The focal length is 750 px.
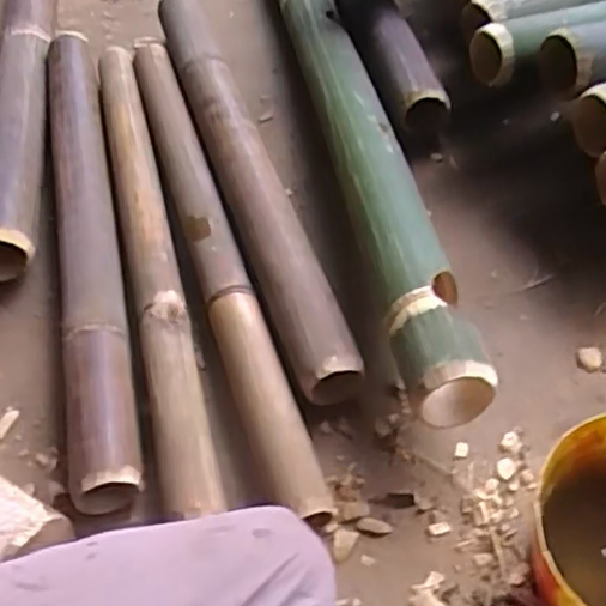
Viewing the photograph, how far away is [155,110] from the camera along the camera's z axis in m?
0.905

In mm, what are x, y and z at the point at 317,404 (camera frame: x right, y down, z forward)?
(13, 85, 645)

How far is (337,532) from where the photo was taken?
1.954ft

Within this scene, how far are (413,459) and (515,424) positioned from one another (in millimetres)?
88

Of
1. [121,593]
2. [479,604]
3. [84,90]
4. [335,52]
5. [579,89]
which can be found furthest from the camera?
[84,90]

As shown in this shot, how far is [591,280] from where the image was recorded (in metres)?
0.671

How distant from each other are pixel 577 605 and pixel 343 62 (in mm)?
581

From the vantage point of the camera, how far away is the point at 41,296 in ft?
2.586

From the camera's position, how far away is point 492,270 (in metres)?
0.699

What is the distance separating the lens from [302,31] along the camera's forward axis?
848 mm

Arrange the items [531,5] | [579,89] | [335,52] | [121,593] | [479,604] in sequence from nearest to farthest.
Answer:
[121,593], [479,604], [579,89], [531,5], [335,52]

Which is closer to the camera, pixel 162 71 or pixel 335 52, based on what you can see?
pixel 335 52

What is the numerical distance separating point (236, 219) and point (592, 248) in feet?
1.131

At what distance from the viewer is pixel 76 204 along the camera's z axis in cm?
76.4

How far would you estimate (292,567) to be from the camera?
0.502 metres

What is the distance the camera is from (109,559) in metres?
0.475

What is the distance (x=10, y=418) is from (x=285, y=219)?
1.015 feet

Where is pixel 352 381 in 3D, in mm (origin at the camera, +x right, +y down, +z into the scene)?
(43, 67, 649)

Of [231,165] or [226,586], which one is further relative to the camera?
[231,165]

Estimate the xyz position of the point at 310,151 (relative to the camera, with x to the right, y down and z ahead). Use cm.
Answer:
(1.0, -18.4, 89.8)

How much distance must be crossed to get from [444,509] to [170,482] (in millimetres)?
213

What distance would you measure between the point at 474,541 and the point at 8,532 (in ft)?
1.154

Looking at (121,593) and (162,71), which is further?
(162,71)
